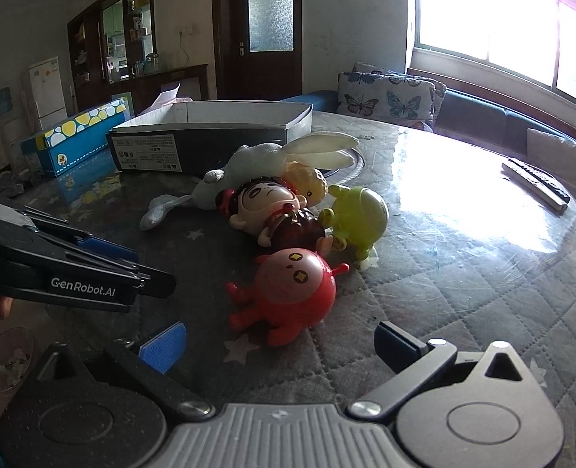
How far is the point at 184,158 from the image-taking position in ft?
1.191

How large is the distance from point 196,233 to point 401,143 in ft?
1.395

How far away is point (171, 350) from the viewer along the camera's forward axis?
4.07 inches

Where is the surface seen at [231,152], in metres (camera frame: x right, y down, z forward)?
(-0.069, -0.101, 0.346)

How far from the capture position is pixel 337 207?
0.736 feet

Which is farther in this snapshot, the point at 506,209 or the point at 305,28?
the point at 305,28

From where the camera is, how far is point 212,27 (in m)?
2.102

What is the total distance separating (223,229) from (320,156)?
4.89 inches

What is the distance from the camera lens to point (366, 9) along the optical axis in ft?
5.080

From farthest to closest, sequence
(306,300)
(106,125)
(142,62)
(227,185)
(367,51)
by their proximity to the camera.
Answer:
(142,62) > (367,51) > (106,125) > (227,185) > (306,300)

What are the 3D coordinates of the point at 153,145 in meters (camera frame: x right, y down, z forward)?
(-0.182, -0.124, 0.356)

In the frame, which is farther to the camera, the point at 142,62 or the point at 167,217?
the point at 142,62

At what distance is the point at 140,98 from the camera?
8.914 ft

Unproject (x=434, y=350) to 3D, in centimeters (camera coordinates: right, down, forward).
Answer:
(4.9, 3.8, 8.2)

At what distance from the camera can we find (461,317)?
18.3cm

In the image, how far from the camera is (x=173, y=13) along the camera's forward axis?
2127mm

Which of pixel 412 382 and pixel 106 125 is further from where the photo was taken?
pixel 106 125

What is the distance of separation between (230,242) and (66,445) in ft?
0.749

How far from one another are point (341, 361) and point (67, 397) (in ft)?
0.487

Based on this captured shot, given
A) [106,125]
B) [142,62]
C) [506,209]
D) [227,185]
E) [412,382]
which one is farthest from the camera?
[142,62]

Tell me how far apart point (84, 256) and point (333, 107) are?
1.834 metres

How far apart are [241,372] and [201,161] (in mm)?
285

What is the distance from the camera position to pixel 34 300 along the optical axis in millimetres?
78
